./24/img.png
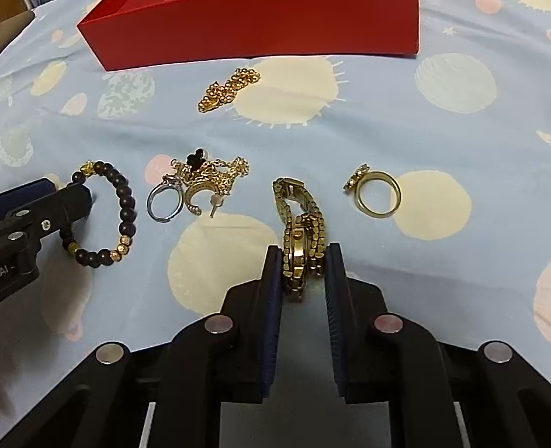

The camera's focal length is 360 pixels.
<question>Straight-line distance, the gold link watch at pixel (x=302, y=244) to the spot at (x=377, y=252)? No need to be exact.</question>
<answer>The distance from the gold link watch at pixel (x=302, y=244) to the spot at (x=377, y=252) is 0.03 meters.</answer>
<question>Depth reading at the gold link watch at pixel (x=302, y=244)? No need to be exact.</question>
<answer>The camera depth at the gold link watch at pixel (x=302, y=244) is 0.14 meters.</answer>
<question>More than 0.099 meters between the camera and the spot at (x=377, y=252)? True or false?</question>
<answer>True</answer>
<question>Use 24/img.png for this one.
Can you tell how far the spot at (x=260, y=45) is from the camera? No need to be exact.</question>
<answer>Measured from the camera, the spot at (x=260, y=45) is 0.20 meters away.</answer>
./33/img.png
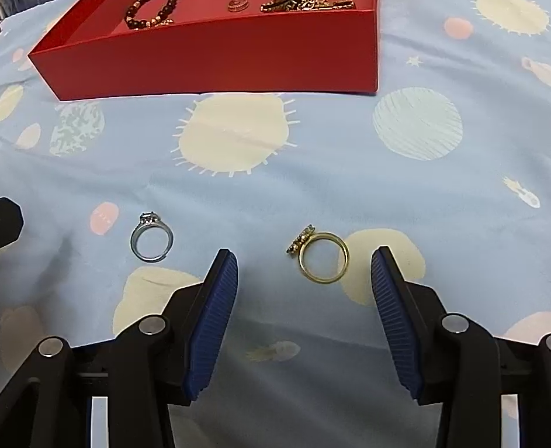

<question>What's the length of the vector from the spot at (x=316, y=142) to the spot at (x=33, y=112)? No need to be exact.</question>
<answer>Measured point to point, the spot at (x=316, y=142) and the spot at (x=33, y=112) are 0.24 meters apart.</answer>
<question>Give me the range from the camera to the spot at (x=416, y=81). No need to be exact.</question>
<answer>The distance from the camera to the spot at (x=416, y=81) is 0.17 meters.</answer>
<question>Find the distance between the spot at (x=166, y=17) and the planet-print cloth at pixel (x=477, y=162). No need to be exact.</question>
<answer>The straight-line distance between the spot at (x=166, y=17) and the planet-print cloth at pixel (x=477, y=162) is 0.27 meters.</answer>
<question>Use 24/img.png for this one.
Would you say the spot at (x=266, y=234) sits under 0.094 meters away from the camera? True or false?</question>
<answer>False</answer>
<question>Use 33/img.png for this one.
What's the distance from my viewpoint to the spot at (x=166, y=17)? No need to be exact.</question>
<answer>From where the picture was taken, the spot at (x=166, y=17) is about 0.26 meters away.</answer>
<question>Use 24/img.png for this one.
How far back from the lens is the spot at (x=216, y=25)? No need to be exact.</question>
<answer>Looking through the camera, the spot at (x=216, y=25) is about 0.19 meters away.</answer>
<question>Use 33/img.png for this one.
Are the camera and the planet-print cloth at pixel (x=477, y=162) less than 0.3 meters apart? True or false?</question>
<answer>True</answer>
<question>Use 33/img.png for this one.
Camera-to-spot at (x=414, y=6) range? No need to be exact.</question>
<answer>Judging by eye, the spot at (x=414, y=6) is 0.21 meters from the camera.</answer>
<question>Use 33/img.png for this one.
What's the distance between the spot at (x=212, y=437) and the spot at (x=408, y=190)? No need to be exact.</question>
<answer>As the crow flies, the spot at (x=212, y=437) to the spot at (x=408, y=190) is 0.13 meters.</answer>
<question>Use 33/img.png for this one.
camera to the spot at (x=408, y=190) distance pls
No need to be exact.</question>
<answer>Looking through the camera, the spot at (x=408, y=190) is about 0.15 meters away.</answer>
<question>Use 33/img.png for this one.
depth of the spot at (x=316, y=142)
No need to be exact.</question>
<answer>From the lens, the spot at (x=316, y=142) is about 0.17 meters away.</answer>
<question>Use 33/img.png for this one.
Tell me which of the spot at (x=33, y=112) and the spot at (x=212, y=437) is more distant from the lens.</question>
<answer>Looking at the spot at (x=33, y=112) and the spot at (x=212, y=437), the one further back is the spot at (x=33, y=112).</answer>
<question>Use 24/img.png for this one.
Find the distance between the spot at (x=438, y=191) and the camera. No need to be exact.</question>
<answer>In camera coordinates, the spot at (x=438, y=191) has a depth of 0.14 meters.</answer>
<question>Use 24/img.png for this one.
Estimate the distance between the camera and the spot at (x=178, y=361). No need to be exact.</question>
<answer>Looking through the camera, the spot at (x=178, y=361) is about 0.07 meters away.</answer>
